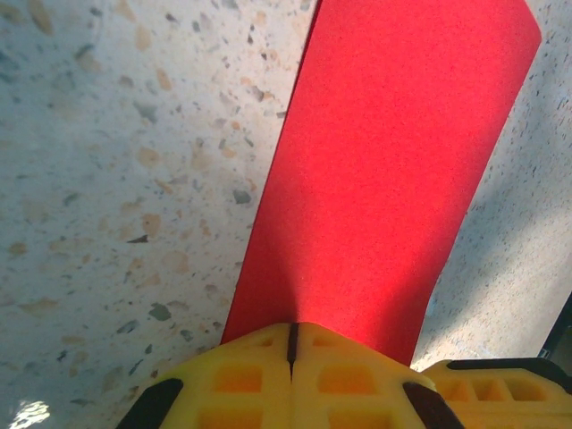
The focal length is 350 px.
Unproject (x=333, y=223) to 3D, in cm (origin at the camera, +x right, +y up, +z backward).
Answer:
(1.2, -0.2, -8.8)

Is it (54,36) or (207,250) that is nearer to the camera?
(54,36)

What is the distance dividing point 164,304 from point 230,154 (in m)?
0.03

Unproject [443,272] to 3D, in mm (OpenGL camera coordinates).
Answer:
(67, -25, -148)

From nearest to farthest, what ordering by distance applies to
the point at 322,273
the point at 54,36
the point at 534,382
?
1. the point at 54,36
2. the point at 322,273
3. the point at 534,382

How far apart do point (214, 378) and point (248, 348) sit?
0.01 metres

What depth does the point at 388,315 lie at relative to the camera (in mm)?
128

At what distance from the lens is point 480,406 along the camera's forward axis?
0.372 feet

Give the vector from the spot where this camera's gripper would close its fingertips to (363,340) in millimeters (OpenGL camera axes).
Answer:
(26, -10, -28)

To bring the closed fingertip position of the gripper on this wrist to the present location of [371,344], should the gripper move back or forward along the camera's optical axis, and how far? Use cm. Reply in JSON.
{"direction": "forward", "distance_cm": 3.4}

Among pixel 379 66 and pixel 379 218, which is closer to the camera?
pixel 379 66

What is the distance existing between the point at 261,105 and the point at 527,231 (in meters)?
0.22

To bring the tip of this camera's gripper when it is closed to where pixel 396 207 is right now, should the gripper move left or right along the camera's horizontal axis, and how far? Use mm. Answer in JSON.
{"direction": "right", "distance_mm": 32}

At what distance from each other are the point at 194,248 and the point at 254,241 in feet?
0.04

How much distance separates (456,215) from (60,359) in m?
0.13

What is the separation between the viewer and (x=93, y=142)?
0.05m

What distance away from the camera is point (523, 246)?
219 mm

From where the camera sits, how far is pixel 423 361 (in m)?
0.18

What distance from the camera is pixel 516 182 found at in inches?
6.50

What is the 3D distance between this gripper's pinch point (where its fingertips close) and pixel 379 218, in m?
0.04

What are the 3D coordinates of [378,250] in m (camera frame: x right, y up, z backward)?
(0.028, -0.011, -0.106)

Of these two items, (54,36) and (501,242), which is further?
(501,242)

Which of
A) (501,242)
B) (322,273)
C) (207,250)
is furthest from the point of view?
(501,242)

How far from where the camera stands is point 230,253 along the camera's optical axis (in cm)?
7.1

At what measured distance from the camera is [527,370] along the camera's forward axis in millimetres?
124

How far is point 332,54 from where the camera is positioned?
6.8cm
